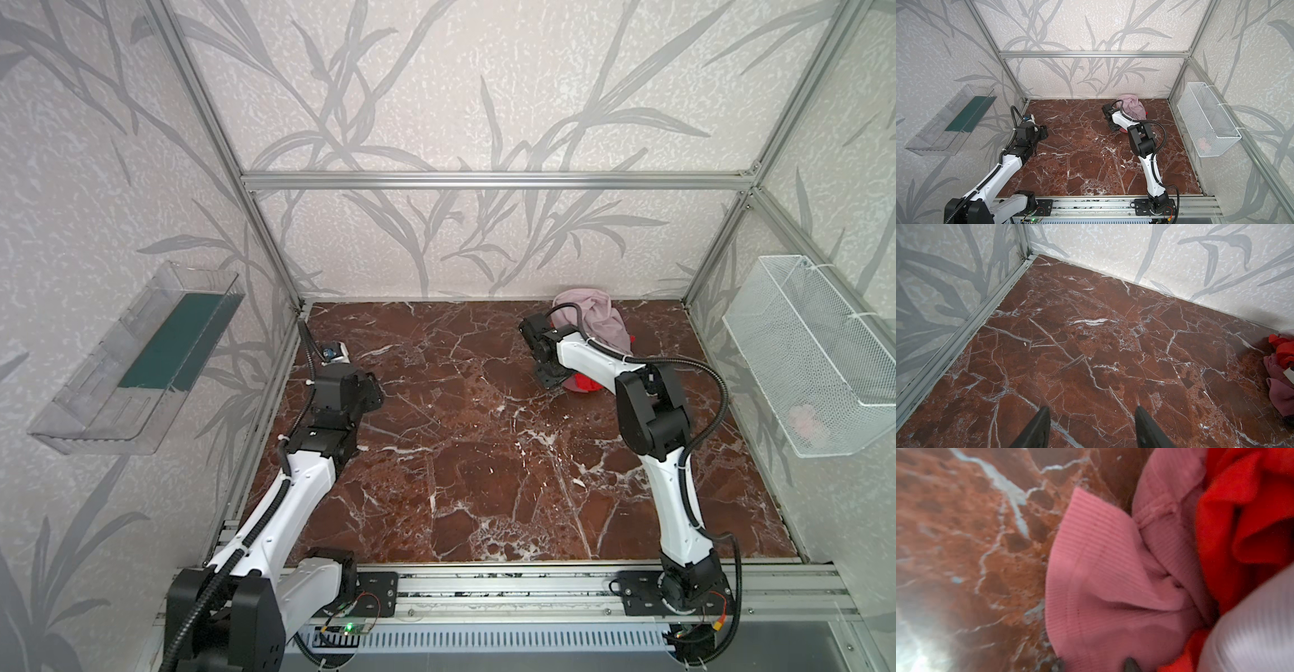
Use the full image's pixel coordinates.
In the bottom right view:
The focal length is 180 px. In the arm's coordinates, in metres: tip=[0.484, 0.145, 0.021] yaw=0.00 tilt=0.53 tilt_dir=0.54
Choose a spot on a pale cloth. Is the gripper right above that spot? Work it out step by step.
Pale cloth: pixel (1281, 638)
Spot straight below the gripper: (1090, 666)
Offset right in the picture: about 0.034 m
Offset up in the picture: about 0.039 m
Picture right, in the arm's axes = (cos(yaw), sin(yaw)) = (cos(0.00), sin(0.00)) = (1.000, 0.000)
Picture up, in the arm's axes = (-sin(yaw), cos(yaw)) = (0.000, 1.000)
Move = offset right * picture right + offset up * picture up = 0.034 * (1.000, 0.000) + 0.039 * (0.000, 1.000) = (0.034, 0.039) m
New position = tip + move = (0.484, 0.145) + (0.034, 0.039) = (0.518, 0.184) m
Distance to move = sqrt(0.034^2 + 0.039^2) = 0.052 m
Lined up (within 0.02 m)? 0.052 >= 0.02, so no
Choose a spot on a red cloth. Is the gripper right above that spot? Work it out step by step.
Red cloth: pixel (1268, 490)
Spot straight below the gripper: (1090, 666)
Offset right in the picture: about 0.029 m
Offset up in the picture: about 0.078 m
Picture right, in the arm's axes = (cos(yaw), sin(yaw)) = (cos(0.00), sin(0.00)) = (1.000, 0.000)
Picture up, in the arm's axes = (-sin(yaw), cos(yaw)) = (0.000, 1.000)
Move = offset right * picture right + offset up * picture up = 0.029 * (1.000, 0.000) + 0.078 * (0.000, 1.000) = (0.029, 0.078) m
New position = tip + move = (0.484, 0.145) + (0.029, 0.078) = (0.513, 0.223) m
Distance to move = sqrt(0.029^2 + 0.078^2) = 0.083 m
Lined up (within 0.02 m)? 0.083 >= 0.02, so no
